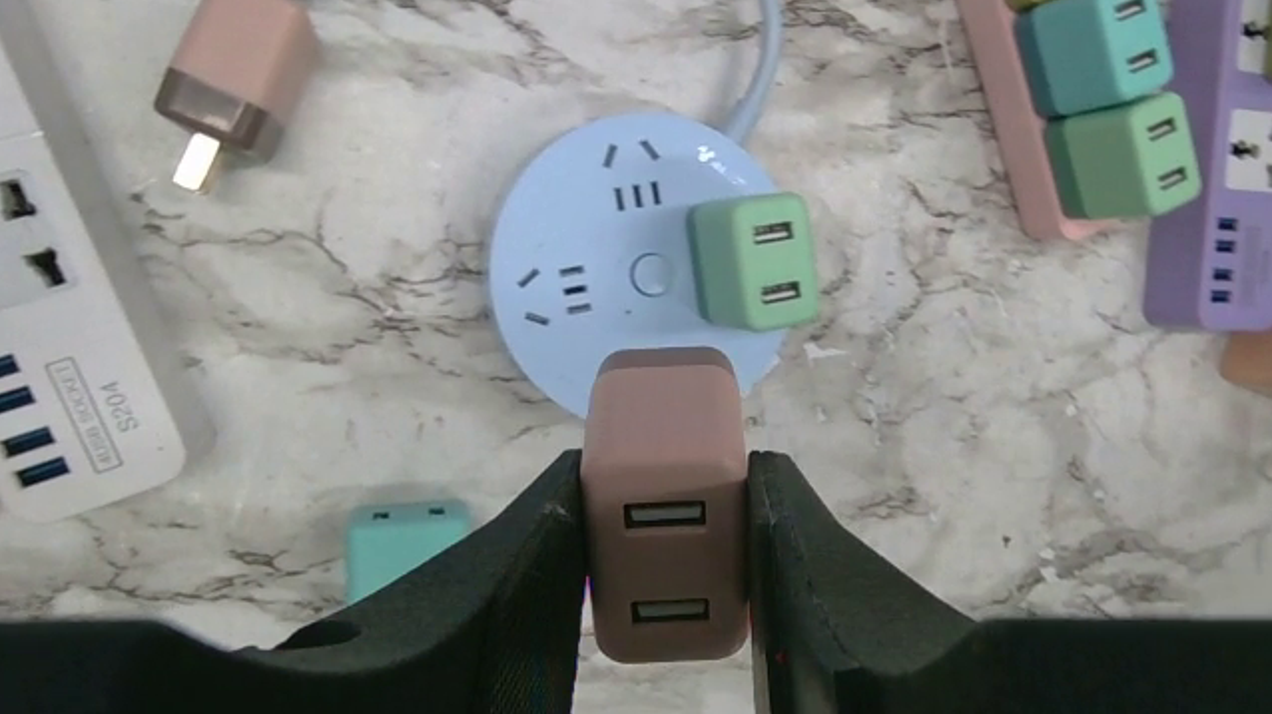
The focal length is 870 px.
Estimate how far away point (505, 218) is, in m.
0.276
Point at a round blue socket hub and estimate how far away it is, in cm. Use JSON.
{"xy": [591, 260], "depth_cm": 28.6}
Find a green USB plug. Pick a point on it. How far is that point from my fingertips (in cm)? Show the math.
Where the fingertips would meet: pixel (671, 469), depth ≈ 14.9 cm
Green USB plug: pixel (750, 232), depth ≈ 25.4 cm
Forward = object depth − fingertip depth = 25.4 − 14.9 = 10.5 cm
Right of the fingertips ≈ 1.8 cm
Down from the fingertips ≈ -5.7 cm
Straight-line distance = √(forward² + right² + down²) = √(10.5² + 1.8² + (-5.7)²) = 12.1 cm
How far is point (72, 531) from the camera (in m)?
0.273
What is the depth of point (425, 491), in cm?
30.7
